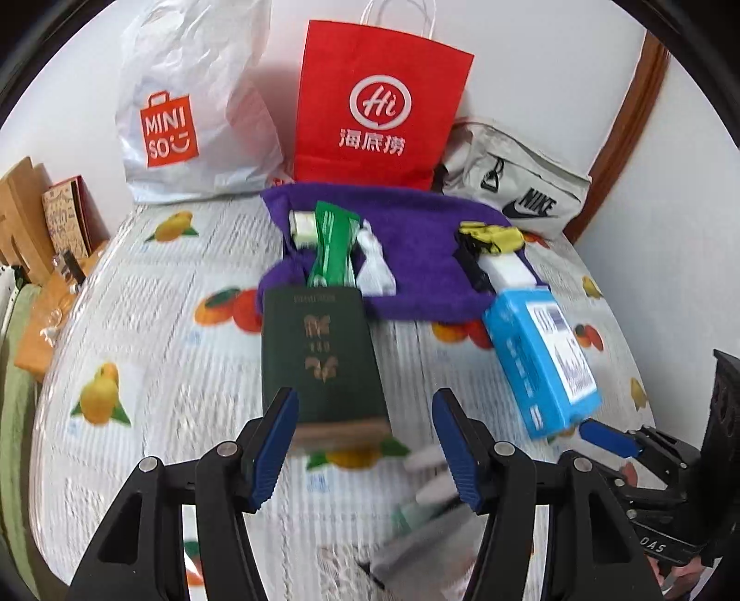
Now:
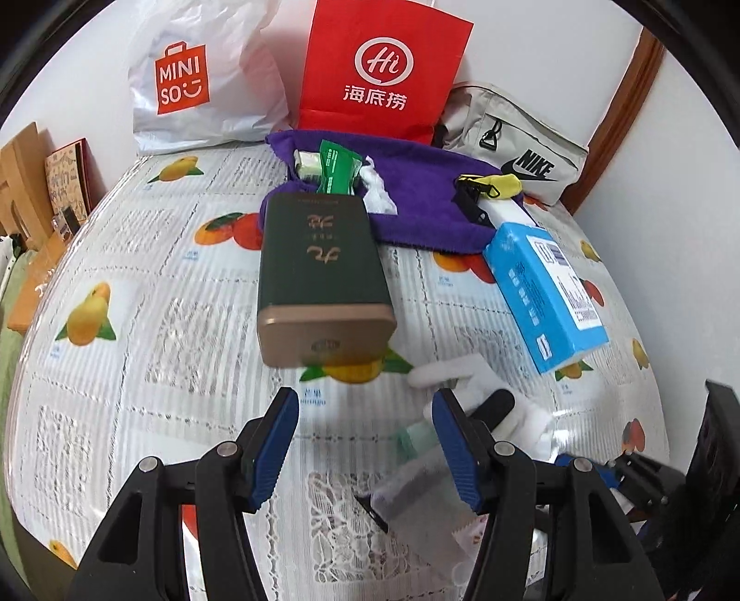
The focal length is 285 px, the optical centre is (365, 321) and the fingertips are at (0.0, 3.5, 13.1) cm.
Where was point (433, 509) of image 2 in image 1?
[423, 574]
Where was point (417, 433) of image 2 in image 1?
[411, 513]
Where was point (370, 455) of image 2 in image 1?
[370, 530]
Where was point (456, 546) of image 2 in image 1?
[443, 599]
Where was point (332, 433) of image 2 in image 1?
[336, 513]
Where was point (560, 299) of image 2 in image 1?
[555, 372]
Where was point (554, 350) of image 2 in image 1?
[546, 422]
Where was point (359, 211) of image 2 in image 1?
[356, 307]
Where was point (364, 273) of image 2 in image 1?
[360, 383]
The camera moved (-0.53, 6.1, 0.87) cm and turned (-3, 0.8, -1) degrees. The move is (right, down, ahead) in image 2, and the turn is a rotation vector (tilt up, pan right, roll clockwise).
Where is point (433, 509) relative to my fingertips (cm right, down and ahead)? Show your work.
In image 1: (423, 574)
Lens distortion: too large to triangulate
Depth ~ 15.6 cm
Right of the camera ~ 4.5 cm
Down from the camera ~ 12.5 cm
Offset = (right, down, depth) - fingertips = (4.5, 12.5, 15.6) - (0.0, 3.5, 13.1) = (4.5, 9.0, 2.5) cm
Between the fingers? no
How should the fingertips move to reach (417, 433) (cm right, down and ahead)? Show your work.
In image 1: (411, 513)
Lens distortion: too large to triangulate
Depth ~ 17.7 cm
Right of the camera ~ 3.4 cm
Down from the camera ~ 7.5 cm
Offset = (right, down, depth) - fingertips = (3.4, 7.5, 17.7) - (0.0, 3.5, 13.1) = (3.4, 4.0, 4.6) cm
Between the fingers? no
